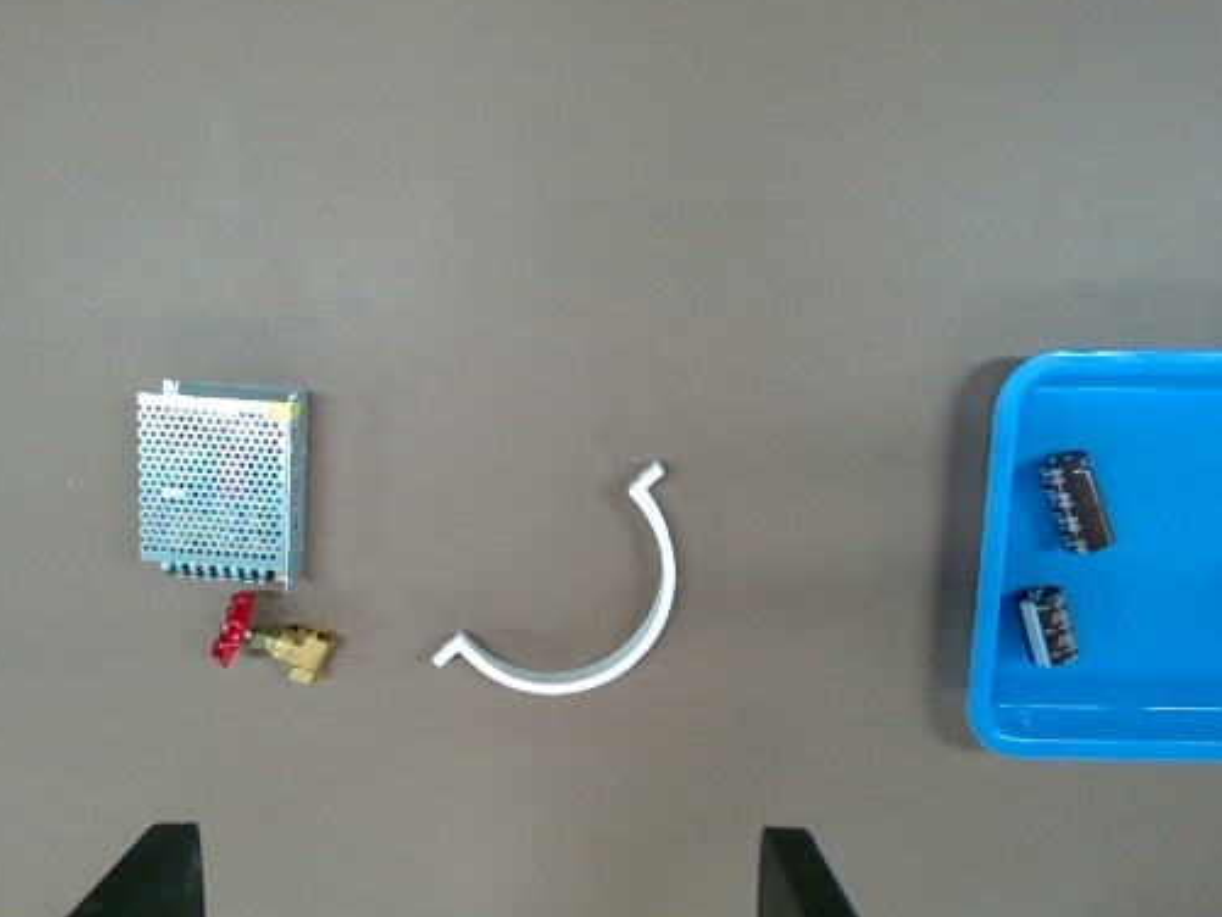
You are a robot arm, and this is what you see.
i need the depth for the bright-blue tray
63.2 cm
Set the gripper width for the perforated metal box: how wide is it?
10.5 cm
